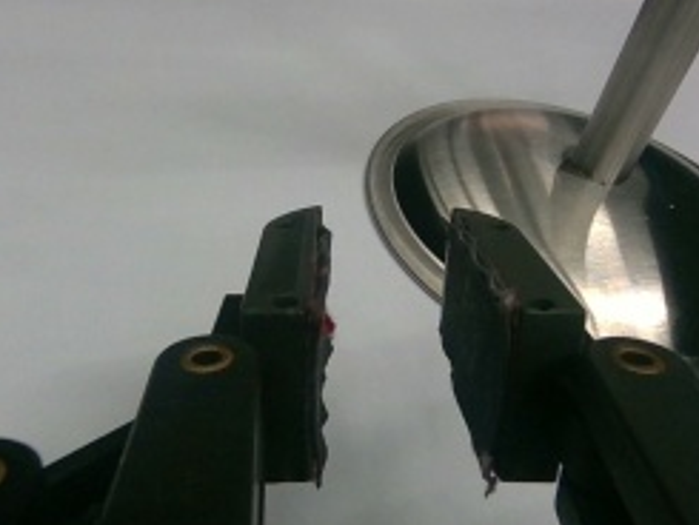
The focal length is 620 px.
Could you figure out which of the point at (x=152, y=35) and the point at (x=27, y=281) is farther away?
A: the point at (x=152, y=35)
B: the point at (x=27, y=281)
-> A
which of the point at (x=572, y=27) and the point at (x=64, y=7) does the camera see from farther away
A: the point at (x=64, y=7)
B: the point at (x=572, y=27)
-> B
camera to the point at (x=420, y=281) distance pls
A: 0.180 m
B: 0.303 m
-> A
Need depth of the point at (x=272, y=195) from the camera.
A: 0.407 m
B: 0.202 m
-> B
